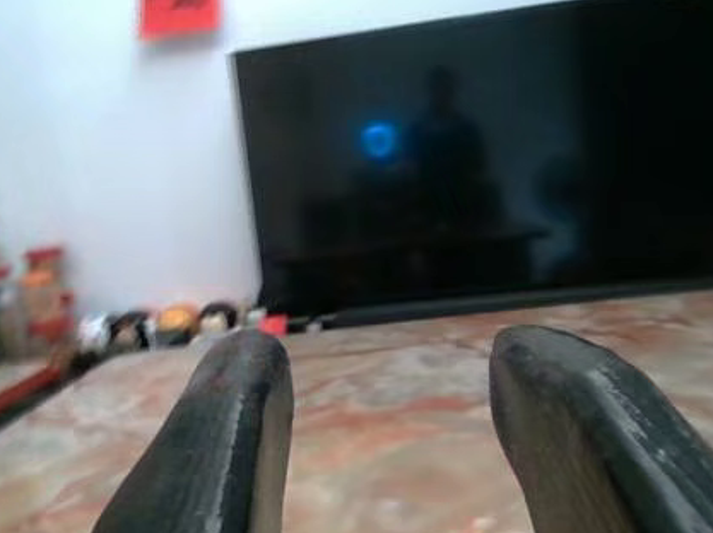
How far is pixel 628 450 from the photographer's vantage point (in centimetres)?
6.6

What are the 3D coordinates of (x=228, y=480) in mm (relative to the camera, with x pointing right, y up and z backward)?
(-12, -20, -63)

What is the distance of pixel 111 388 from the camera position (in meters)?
0.843

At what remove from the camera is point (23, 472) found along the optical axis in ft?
1.964

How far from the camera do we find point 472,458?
50.9cm

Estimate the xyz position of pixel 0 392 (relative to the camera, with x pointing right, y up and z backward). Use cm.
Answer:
(-48.0, -16.9, -89.3)

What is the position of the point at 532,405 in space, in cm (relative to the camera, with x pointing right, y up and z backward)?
(2.2, -1.7, -8.6)

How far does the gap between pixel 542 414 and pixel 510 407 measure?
1.5 centimetres

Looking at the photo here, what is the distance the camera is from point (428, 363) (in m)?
0.777

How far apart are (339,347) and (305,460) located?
1.171 feet

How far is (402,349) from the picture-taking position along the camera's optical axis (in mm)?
848

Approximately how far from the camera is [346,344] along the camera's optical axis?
0.909 m

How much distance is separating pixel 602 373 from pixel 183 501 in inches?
1.87

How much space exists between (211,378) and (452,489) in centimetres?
41.6

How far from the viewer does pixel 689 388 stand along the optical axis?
0.602 metres

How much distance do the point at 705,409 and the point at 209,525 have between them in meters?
0.576

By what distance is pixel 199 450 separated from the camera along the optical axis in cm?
6.7
